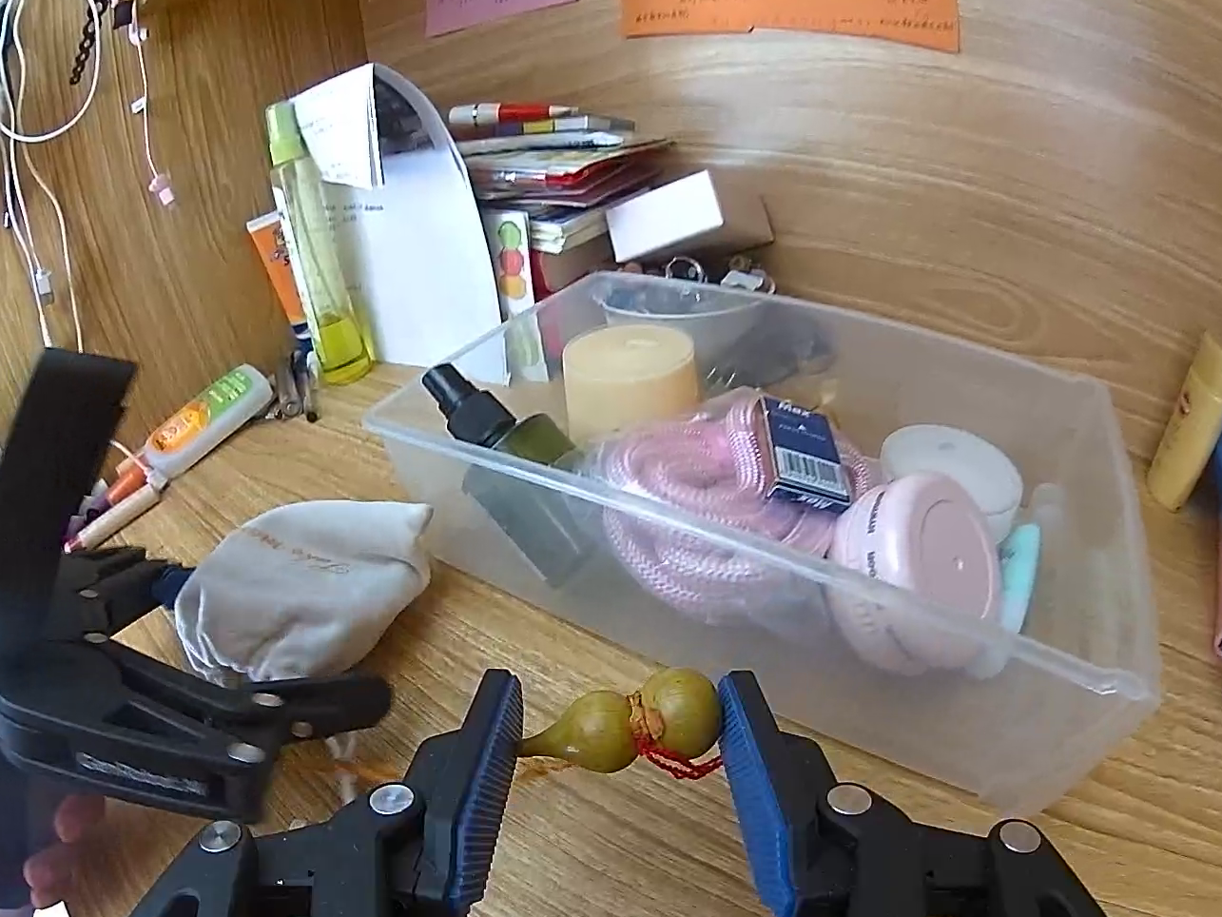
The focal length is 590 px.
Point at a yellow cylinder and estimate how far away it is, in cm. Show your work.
Position in the image: (628, 367)
Edge pixels: (564, 393), (695, 359)
Size in the image = √((695 − 564)² + (393 − 359)²) = 135 px
True size ≈ 5.2 cm
Depth = focal length × true size / size in the image = 590 × 5.2 / 135 = 22.7 cm
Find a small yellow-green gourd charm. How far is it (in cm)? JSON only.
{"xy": [631, 721], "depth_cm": 10.8}
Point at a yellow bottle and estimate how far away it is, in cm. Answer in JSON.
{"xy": [310, 243], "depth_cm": 32.3}
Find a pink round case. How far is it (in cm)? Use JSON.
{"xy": [928, 569], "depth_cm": 14.9}
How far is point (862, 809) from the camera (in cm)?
7.3
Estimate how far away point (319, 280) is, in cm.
34.1
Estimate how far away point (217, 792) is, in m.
0.117
